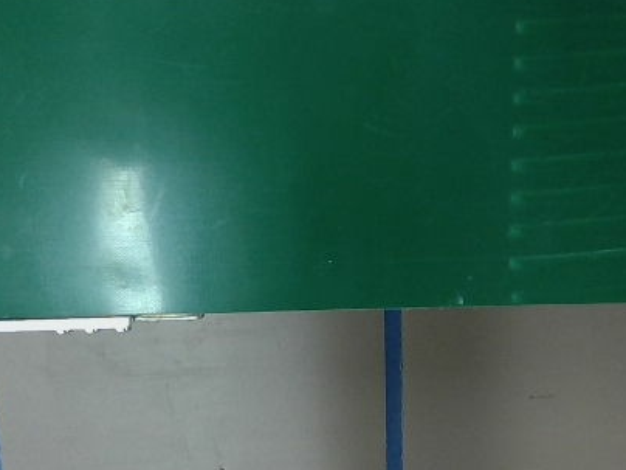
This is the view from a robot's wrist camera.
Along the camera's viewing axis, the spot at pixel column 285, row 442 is 42.0 centimetres out.
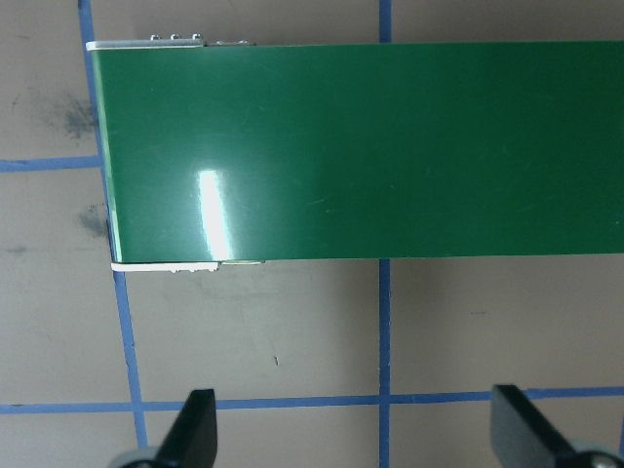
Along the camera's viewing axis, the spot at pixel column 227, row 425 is 44.1 centimetres out.
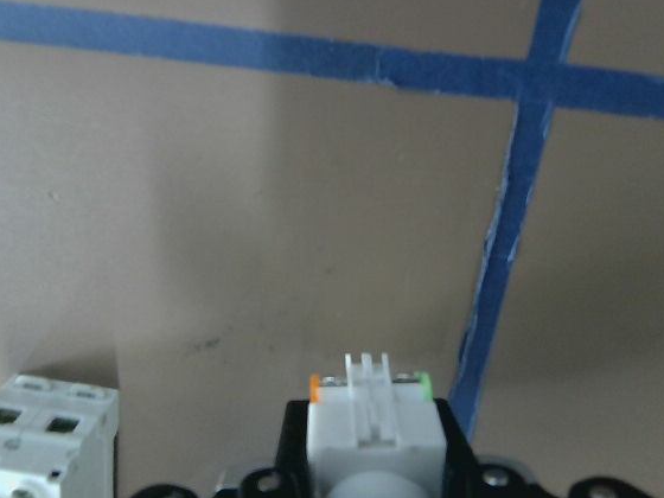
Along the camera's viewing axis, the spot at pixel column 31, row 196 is 15.9 centimetres out.
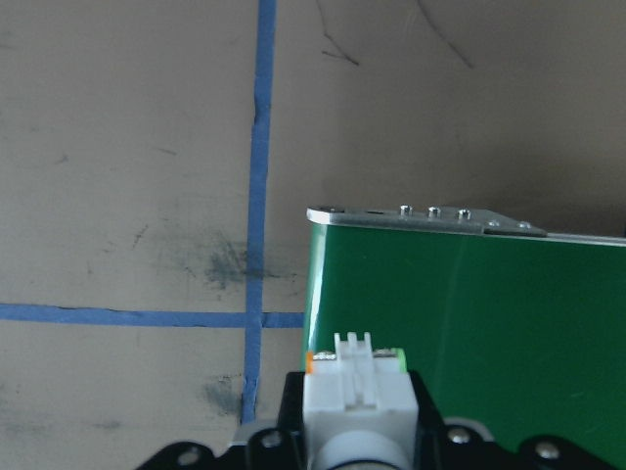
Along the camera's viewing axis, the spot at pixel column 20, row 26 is 24.7 centimetres out.
